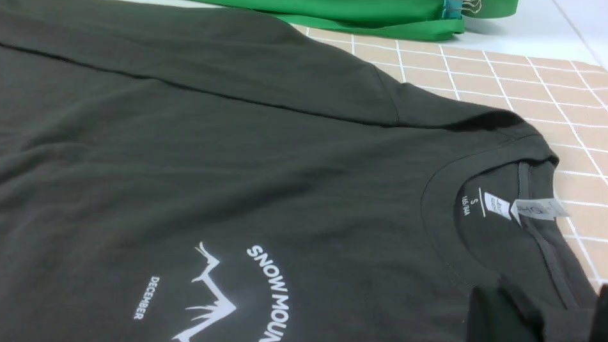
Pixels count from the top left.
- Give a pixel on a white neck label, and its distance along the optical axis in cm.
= <538, 209>, 38.7 cm
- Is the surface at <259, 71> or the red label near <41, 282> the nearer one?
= not in the image
